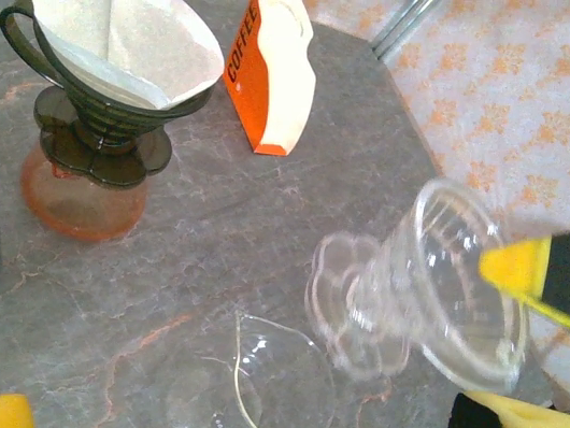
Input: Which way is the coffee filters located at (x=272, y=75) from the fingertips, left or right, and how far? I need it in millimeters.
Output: 33 millimeters right
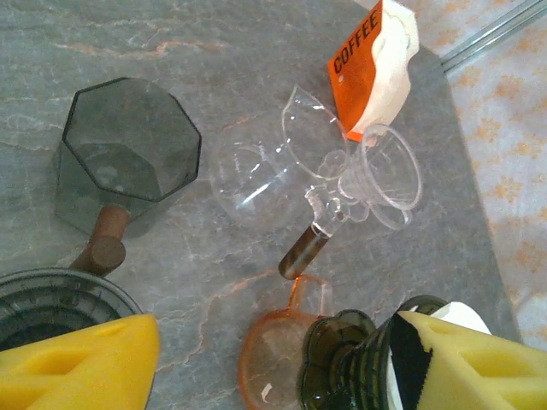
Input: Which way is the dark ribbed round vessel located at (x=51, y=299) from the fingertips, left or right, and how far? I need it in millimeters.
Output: 120 millimeters left
